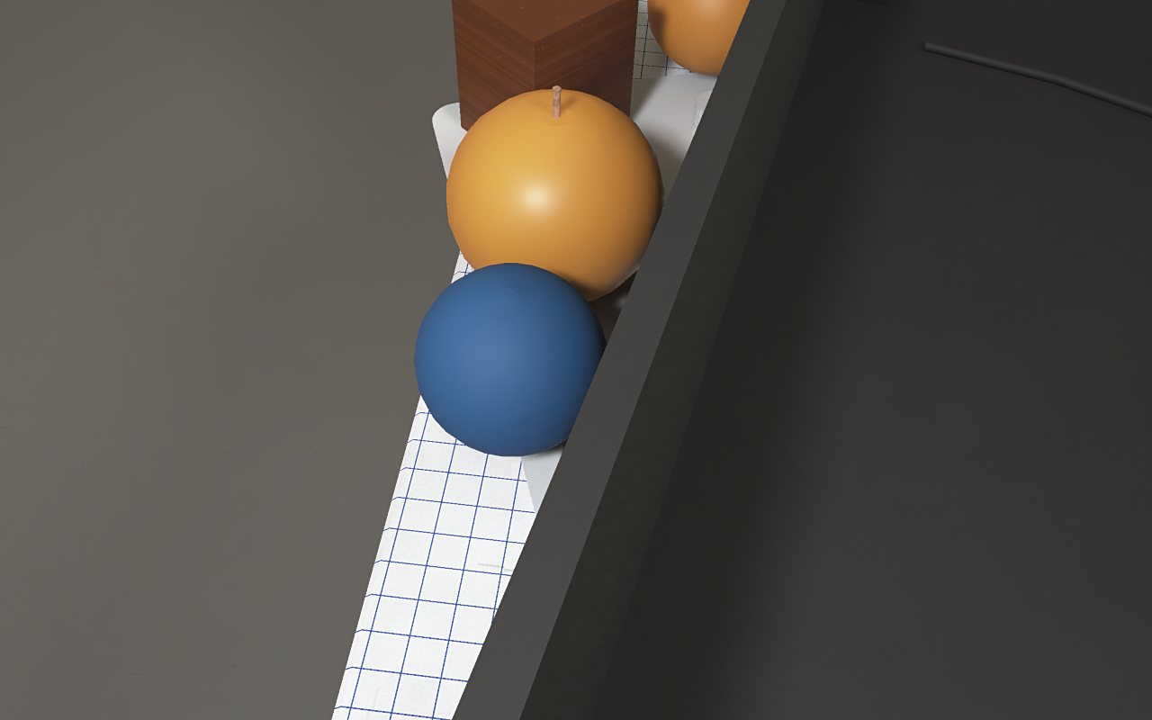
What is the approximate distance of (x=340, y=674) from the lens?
111.4 cm

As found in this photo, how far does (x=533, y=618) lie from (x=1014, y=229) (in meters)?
0.304

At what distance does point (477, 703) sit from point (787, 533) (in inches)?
6.77

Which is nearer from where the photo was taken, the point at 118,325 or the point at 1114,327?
the point at 1114,327

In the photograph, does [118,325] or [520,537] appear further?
[118,325]

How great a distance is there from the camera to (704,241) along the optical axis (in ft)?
0.734

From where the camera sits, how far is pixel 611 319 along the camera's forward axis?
1.166 feet

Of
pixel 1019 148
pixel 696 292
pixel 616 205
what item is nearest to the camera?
pixel 696 292

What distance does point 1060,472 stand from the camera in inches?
12.44

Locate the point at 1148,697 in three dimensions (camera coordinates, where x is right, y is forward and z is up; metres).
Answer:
(0.151, 0.270, -0.089)

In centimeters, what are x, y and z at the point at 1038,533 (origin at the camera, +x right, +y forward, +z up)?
(13.6, 30.2, -5.1)

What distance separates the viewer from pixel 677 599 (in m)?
0.285

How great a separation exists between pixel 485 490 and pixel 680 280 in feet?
0.431

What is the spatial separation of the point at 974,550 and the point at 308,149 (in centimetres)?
155.8

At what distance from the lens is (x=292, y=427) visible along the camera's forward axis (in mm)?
1327

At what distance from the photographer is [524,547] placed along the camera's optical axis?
162mm

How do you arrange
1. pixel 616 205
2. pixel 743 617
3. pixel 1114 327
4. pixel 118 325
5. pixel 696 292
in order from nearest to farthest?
pixel 696 292
pixel 743 617
pixel 616 205
pixel 1114 327
pixel 118 325

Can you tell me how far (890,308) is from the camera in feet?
1.180

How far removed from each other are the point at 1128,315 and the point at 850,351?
103 mm

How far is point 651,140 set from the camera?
421 mm

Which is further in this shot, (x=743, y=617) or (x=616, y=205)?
(x=616, y=205)

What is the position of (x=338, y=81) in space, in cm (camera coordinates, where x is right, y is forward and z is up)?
(-42.1, 182.1, 49.5)

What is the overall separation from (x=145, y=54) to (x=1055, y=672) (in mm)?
1937
